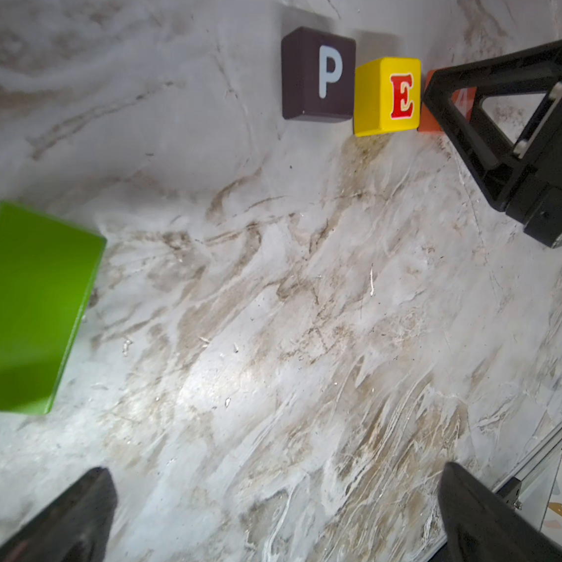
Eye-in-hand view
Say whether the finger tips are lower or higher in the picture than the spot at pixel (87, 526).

In the picture, the finger tips appear higher than the spot at pixel (87, 526).

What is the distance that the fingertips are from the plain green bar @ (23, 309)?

It's 9.0cm.

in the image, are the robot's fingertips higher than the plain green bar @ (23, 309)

No.

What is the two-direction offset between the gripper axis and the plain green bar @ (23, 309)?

The gripper should go 7.7cm left and 3.8cm up.

